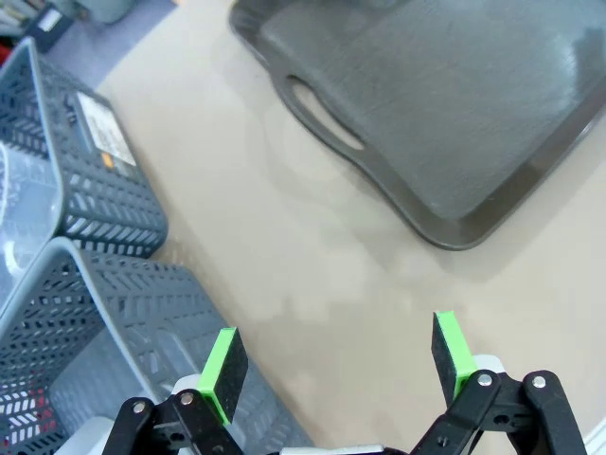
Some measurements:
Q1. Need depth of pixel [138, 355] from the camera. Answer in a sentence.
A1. The distance between the lens and pixel [138, 355] is 0.146 m.

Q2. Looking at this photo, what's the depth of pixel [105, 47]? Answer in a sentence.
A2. Pixel [105, 47] sits 1.591 m from the camera.

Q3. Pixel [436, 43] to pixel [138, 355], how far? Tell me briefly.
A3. Straight-line distance, pixel [436, 43] to pixel [138, 355]: 0.304 m.

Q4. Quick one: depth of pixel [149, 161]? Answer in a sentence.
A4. Measured from the camera, pixel [149, 161] is 0.298 m away.

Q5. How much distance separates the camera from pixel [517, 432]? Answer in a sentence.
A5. From where the picture was taken, pixel [517, 432] is about 0.079 m away.

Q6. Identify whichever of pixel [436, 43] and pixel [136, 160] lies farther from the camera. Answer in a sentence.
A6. Between pixel [436, 43] and pixel [136, 160], the more distant from the lens is pixel [136, 160].

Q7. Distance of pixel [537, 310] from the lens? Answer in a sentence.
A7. The camera sees pixel [537, 310] at a depth of 0.212 m.

